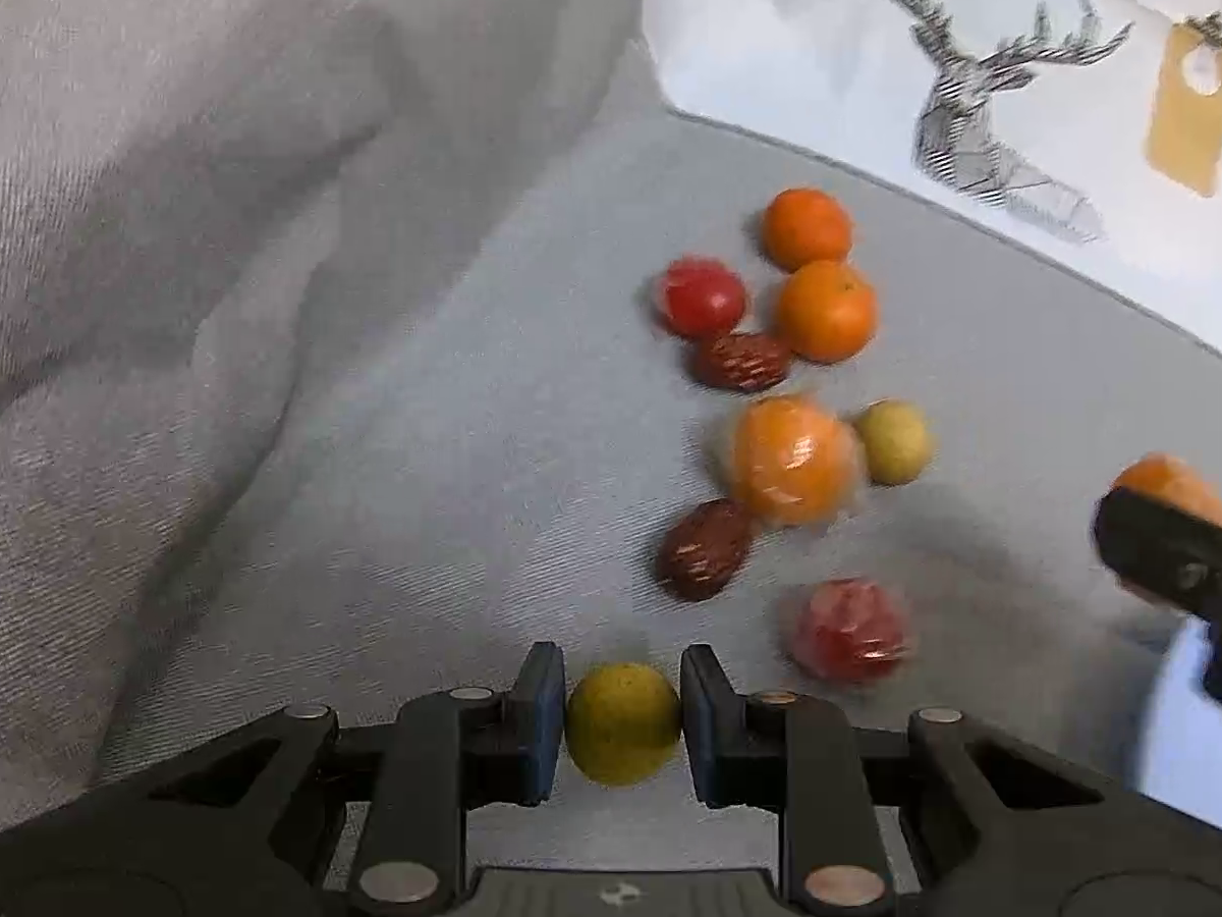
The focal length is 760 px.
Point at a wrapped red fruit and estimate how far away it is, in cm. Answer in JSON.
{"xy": [848, 629], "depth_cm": 18.9}
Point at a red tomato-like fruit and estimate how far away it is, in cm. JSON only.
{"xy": [701, 298], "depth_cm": 25.4}
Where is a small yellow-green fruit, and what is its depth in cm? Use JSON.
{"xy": [624, 722], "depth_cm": 12.9}
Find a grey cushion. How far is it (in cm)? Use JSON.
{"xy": [141, 206], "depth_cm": 12.0}
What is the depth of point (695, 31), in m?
0.369
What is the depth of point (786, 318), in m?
0.264
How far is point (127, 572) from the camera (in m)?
0.139
